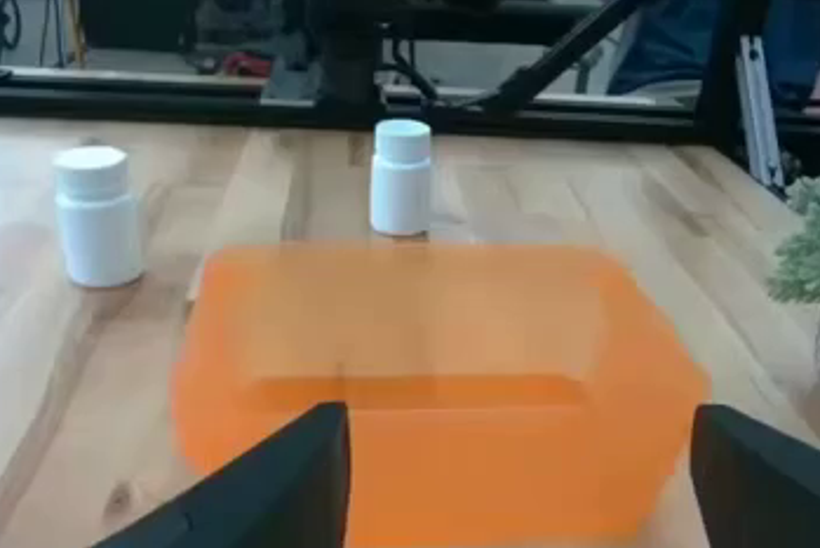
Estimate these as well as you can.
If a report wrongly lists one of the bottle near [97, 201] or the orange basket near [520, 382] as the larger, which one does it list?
the bottle
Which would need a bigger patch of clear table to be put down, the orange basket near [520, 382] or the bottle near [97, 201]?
the orange basket
